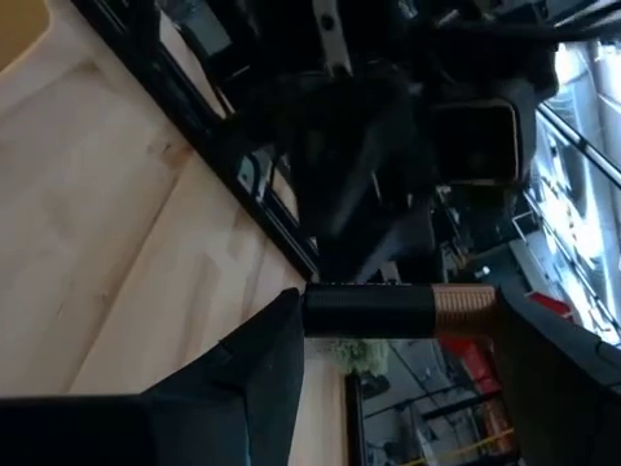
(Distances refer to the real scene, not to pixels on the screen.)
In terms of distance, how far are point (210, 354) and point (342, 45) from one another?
0.151m

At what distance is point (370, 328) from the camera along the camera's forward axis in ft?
0.335

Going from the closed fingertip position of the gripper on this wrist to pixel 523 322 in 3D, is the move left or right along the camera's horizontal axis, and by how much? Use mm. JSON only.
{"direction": "right", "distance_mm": 21}

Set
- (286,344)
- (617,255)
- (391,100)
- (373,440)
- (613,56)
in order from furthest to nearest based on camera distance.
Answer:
(617,255) → (613,56) → (373,440) → (391,100) → (286,344)

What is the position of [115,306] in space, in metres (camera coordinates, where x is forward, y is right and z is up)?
(0.333, -0.147, -0.055)

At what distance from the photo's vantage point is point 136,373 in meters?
0.324

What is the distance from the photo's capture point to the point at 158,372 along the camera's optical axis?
1.125 ft

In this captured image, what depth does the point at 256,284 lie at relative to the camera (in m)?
0.529

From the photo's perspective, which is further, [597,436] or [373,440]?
[373,440]

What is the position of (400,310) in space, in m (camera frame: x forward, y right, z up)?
(0.101, 0.022, -0.019)

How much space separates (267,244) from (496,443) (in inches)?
111.07

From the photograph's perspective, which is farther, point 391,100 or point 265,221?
point 265,221

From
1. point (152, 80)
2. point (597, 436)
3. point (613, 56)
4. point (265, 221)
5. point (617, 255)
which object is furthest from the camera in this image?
point (617, 255)

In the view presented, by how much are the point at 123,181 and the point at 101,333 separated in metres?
0.145

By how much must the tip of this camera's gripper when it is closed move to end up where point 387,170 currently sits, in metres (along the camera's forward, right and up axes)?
(0.105, 0.019, 0.051)

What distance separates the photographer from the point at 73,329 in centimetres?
29.5

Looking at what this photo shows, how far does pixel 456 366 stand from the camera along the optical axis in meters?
3.752

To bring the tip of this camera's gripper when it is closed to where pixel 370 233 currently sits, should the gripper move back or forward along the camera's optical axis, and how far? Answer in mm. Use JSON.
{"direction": "forward", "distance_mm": 79}

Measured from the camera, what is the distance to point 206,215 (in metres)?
0.492

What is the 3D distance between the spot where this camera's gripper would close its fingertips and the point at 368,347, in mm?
405

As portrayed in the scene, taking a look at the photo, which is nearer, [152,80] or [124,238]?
[124,238]

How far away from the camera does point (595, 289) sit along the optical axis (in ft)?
14.667

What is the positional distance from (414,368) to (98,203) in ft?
12.260

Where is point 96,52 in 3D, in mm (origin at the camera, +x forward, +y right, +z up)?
(435, -210, 178)

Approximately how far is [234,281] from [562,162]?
16.986 feet

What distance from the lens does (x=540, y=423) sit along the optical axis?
7.4 cm

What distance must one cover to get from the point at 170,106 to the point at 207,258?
18.3 centimetres
